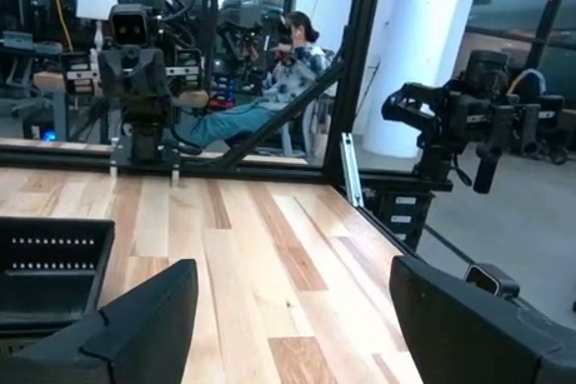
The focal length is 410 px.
Q1. I'm trying to aim at the black basket at (15, 287) — tell me the sideways and up/down shift. Roughly is fine. Don't use digits.
A1. left twenty-four centimetres / down fifteen centimetres

Q2. Along the gripper's forward direction, how far do the fingertips have left to the black basket at (15, 287)? Roughly is fine. Don't use digits.
A2. twenty-three centimetres

